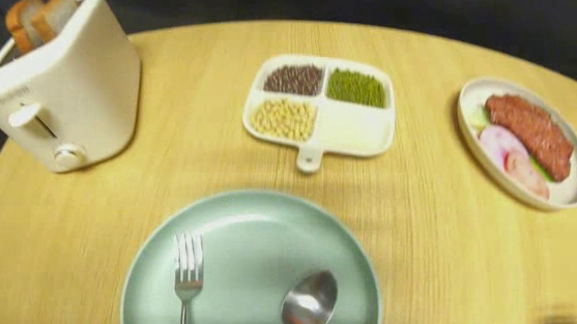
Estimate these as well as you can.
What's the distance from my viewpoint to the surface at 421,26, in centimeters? Looks like 59.4 centimeters.
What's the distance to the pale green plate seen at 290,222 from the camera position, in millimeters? Around 300 millimeters.
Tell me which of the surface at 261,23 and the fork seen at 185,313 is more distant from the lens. It's the surface at 261,23.
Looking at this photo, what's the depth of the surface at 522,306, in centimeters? Depth: 25.2 centimeters.
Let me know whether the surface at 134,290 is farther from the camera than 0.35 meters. No.
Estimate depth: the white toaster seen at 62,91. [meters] Estimated at 0.260 meters.
